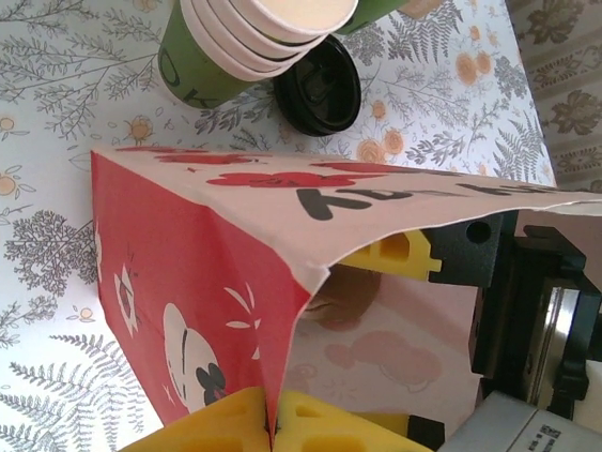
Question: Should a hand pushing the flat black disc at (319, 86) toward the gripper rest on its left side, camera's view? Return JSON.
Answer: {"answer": "no"}

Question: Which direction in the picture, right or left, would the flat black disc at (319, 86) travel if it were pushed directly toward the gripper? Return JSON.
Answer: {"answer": "left"}

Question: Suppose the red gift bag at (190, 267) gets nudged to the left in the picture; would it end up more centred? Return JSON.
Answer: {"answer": "no"}

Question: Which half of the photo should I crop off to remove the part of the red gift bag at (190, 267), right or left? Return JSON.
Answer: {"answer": "left"}

